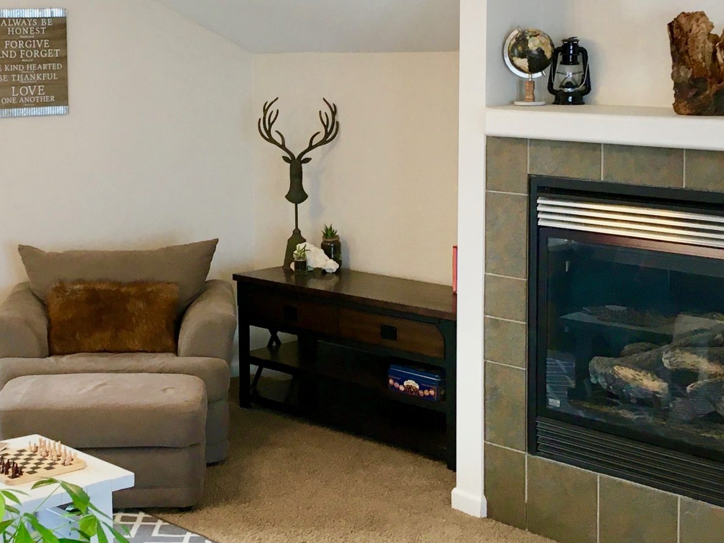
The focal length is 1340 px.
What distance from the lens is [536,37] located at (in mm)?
4491

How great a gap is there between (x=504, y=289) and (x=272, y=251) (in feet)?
7.25

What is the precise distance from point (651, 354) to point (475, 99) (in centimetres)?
100

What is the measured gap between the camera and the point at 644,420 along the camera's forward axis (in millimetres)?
4337

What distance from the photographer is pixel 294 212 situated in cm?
639

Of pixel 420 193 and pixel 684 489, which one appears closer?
pixel 684 489

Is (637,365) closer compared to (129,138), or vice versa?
(637,365)

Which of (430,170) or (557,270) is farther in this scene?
(430,170)

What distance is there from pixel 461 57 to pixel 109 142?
6.87 feet

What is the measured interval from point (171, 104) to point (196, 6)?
508 mm

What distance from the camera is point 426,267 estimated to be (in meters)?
5.88

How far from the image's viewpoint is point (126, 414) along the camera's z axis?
4615mm

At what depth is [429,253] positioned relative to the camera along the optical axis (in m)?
5.87

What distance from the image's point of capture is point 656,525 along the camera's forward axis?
4.29 meters

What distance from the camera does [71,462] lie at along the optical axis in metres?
3.99

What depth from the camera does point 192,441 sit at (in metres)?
4.68

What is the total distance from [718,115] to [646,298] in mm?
617

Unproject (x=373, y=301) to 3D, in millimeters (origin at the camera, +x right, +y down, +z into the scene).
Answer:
(43, 120, 5420)

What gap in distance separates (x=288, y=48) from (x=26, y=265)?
161cm

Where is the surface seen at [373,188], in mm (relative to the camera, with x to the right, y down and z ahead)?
(47, -374, 6054)

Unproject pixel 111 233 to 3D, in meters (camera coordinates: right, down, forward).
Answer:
(-1.16, -0.18, 6.16)
